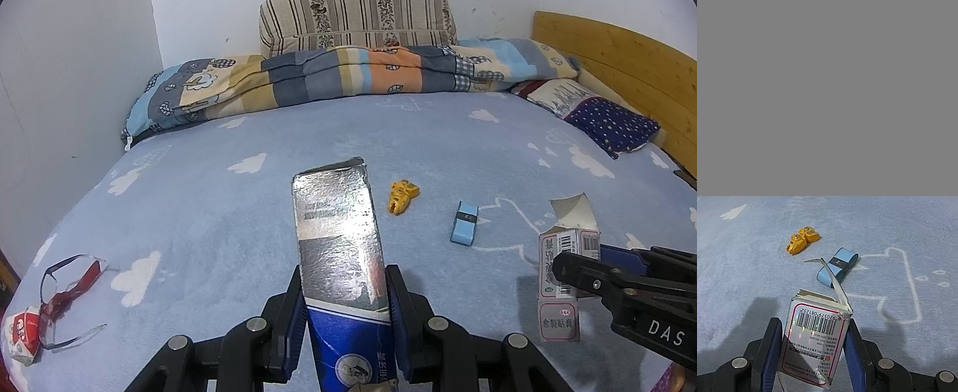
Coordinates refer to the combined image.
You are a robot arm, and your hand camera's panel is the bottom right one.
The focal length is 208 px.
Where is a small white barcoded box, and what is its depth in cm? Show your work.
Pixel: (816, 341)
Edge pixels: (784, 329), (842, 346)
Span in the image = √((842 - 784)² + (346 - 329)²) = 60 px
Real span ≈ 3.2 cm
Distance from the camera = focal length × real span / span in the image = 208 × 3.2 / 60 = 11.1 cm
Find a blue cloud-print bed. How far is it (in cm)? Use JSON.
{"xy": [882, 225], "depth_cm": 33.8}
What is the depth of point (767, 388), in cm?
7.4
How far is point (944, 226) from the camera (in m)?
0.301
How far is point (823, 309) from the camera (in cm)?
10.8
